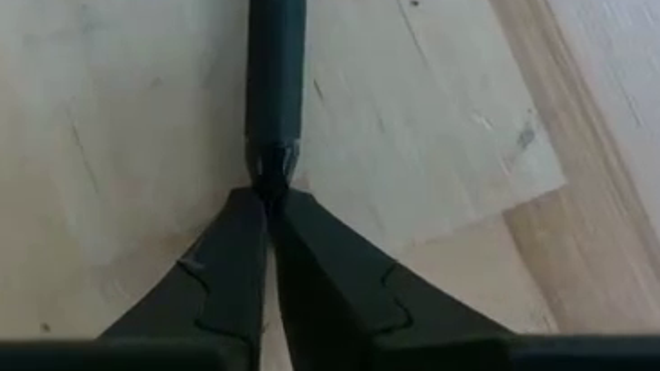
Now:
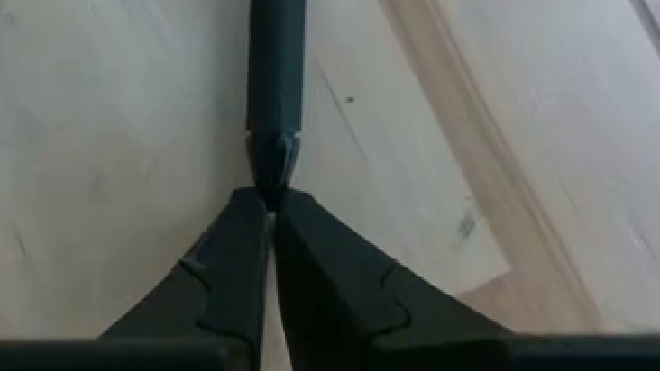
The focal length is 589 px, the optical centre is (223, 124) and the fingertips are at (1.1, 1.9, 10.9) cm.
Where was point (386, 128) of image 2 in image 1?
[450, 36]
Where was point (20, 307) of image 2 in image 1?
[80, 214]
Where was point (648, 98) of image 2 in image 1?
out of view
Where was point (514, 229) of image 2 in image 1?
[574, 143]
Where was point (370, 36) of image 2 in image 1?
out of view
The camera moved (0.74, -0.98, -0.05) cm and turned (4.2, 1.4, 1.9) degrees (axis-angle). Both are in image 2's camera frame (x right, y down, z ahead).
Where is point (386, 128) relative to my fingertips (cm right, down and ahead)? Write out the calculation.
Same point in image 1: (450, 36)
Lens distortion: small
With the camera's turn undone = (450, 36) rotated by (-4.2, -1.4, -1.9) degrees = (429, 73)
Parallax in y = 73 − 128 = -55 px
Pixels from centre = 73 − 124 = -51 px
Depth = (focal length × move down − pixels from centre × move ahead) ÷ parallax = (589 × (-0.98) − (-51) × (-0.05)) ÷ (-55) = (-577.22 − 2.55) ÷ (-55) = -579.77 ÷ (-55) = 10.5 cm
Right of the camera = (x − centre x) × depth ÷ focal length = (386 − 223) × 10.5 ÷ 589 = 2.9 cm
Down from the camera = (y − centre y) × depth ÷ focal length = (128 − 124) × 10.5 ÷ 589 = 0.1 cm
From the fingertips = (right, down, depth) − fingertips = (2.9, 0.1, 10.5) − (1.1, 1.9, 10.9) = (1.8, -1.8, -0.4) cm
If I closed now, would that point be between the fingertips? no
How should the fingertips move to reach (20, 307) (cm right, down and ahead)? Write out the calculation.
Same point in image 1: (80, 214)
Lens distortion: small
With the camera's turn undone = (80, 214) rotated by (-4.2, -1.4, -1.9) degrees = (66, 265)
Parallax in x = 66 − 20 = 46 px
Pixels from centre = 66 − 223 = -157 px
Depth = (focal length × move right − pixels from centre × move ahead) ÷ parallax = (589 × 0.74 − (-157) × (-0.05)) ÷ 46 = (435.86 − 7.85) ÷ 46 = 428.01 ÷ 46 = 9.3 cm
Right of the camera = (x − centre x) × depth ÷ focal length = (20 − 223) × 9.3 ÷ 589 = -3.2 cm
Down from the camera = (y − centre y) × depth ÷ focal length = (307 − 124) × 9.3 ÷ 589 = 2.9 cm
From the fingertips = (right, down, depth) − fingertips = (-3.2, 2.9, 9.3) − (1.1, 1.9, 10.9) = (-4.3, 1.0, -1.6) cm
If I closed now, would that point be between the fingertips? maybe
